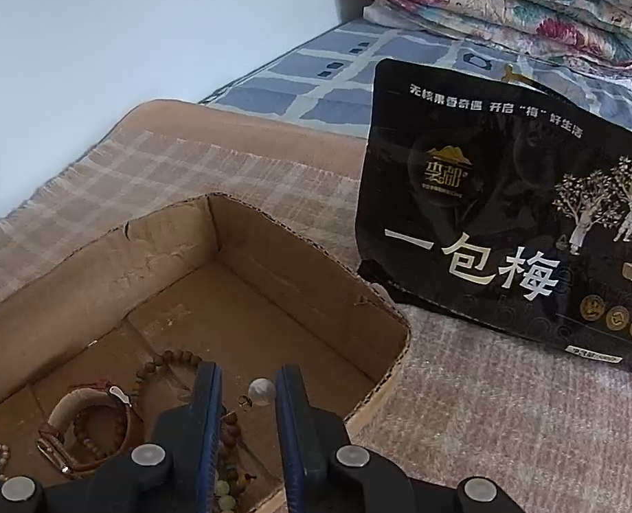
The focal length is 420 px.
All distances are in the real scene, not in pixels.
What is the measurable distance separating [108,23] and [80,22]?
0.131 ft

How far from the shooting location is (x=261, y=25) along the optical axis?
66.7cm

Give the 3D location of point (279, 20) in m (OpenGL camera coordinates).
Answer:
(-0.053, 0.444, -0.709)

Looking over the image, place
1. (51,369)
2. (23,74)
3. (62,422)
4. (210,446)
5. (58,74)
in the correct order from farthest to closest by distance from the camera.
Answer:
(58,74) → (23,74) → (51,369) → (62,422) → (210,446)

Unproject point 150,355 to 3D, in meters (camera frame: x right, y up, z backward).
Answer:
(-0.101, -0.061, -0.241)

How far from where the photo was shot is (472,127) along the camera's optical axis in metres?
0.21

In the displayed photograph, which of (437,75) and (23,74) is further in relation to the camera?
(23,74)

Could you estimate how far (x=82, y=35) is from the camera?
370 mm

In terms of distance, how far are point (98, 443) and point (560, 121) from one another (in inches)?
11.89

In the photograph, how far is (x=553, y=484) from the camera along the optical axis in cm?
18.5

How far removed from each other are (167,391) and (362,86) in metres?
0.53

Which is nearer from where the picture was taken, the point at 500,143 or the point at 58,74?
the point at 500,143

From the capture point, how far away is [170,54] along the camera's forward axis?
19.89 inches

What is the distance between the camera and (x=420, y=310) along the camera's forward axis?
0.914ft

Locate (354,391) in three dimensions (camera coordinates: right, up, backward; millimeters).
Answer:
(23, -75, -228)

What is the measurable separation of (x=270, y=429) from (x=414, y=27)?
0.94 meters

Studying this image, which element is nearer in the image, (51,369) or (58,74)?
(51,369)

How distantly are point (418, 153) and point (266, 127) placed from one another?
0.27 metres

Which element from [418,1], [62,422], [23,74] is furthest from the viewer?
[418,1]

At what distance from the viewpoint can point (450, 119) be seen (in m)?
0.21

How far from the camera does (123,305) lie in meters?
0.26

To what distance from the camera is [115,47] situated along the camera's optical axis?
419 mm

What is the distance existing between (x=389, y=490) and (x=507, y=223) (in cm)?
19.1
